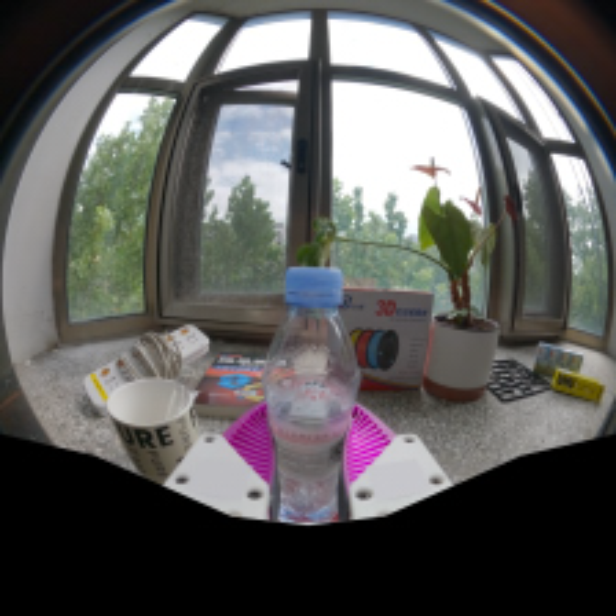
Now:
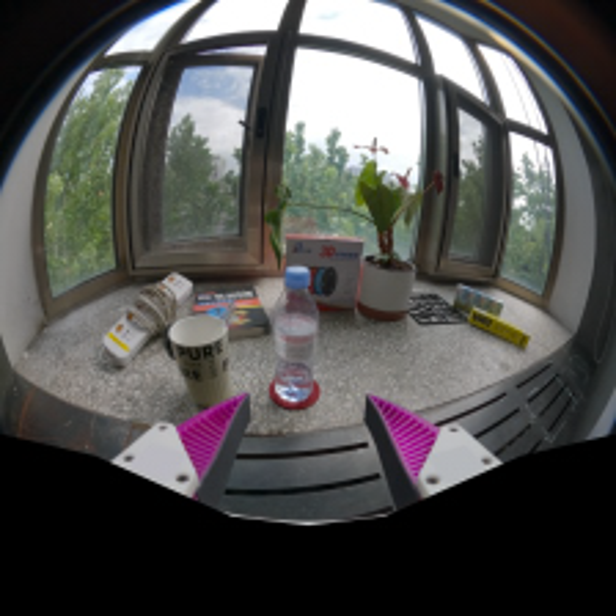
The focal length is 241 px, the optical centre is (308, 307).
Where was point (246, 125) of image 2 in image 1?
[289, 165]
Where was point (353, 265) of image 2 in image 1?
[420, 327]
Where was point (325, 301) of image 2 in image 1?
[382, 377]
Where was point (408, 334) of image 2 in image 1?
[490, 418]
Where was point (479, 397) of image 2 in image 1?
out of view
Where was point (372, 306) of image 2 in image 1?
[444, 383]
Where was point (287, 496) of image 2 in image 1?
out of view
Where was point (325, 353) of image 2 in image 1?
hidden
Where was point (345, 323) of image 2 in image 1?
[406, 408]
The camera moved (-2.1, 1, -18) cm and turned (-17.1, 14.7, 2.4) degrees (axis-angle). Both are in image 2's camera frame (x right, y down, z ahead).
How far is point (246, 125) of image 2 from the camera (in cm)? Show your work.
Same point in image 1: (289, 165)
Lens distortion: too large to triangulate
Estimated depth ≈ 69.5 cm
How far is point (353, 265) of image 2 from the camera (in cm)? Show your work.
Same point in image 1: (420, 327)
Lens distortion: too large to triangulate
Estimated depth ≈ 65.1 cm
